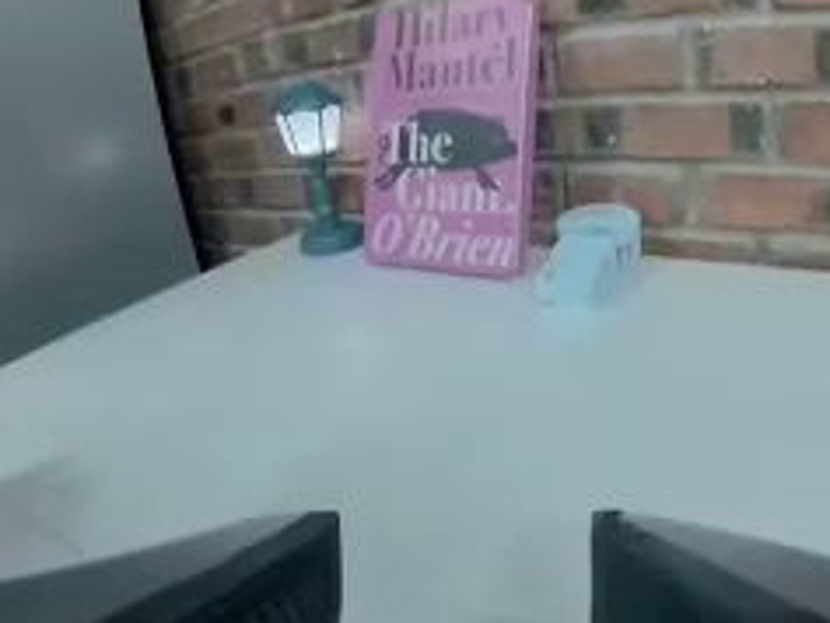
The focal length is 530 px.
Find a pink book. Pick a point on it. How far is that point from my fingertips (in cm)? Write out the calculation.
Where the fingertips would meet: pixel (427, 510), depth ≈ 10.7 cm
Pink book: pixel (453, 71), depth ≈ 44.2 cm
Ahead = object depth - fingertip depth = 44.2 - 10.7 = 33.5 cm
Right of the fingertips ≈ 0.1 cm
Down from the fingertips ≈ -21.8 cm
Straight-line distance = sqrt(ahead^2 + right^2 + down^2) = sqrt(33.5^2 + 0.1^2 + (-21.8)^2) = 40.0 cm
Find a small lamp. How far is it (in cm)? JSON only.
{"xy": [302, 106], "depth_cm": 50.9}
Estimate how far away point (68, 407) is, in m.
0.32
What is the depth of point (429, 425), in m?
0.28
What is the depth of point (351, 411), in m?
0.29
